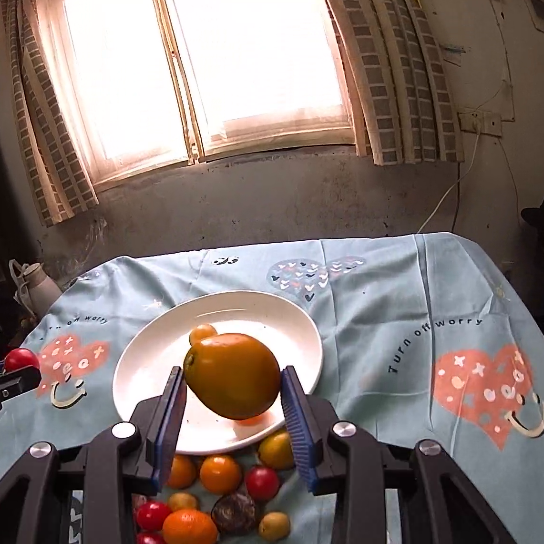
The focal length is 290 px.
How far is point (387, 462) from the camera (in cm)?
6.3
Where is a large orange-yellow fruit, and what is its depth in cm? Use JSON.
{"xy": [232, 375], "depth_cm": 10.7}
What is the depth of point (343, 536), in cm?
4.2
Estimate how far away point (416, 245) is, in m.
0.450
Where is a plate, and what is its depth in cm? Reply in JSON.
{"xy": [154, 356], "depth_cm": 40.0}
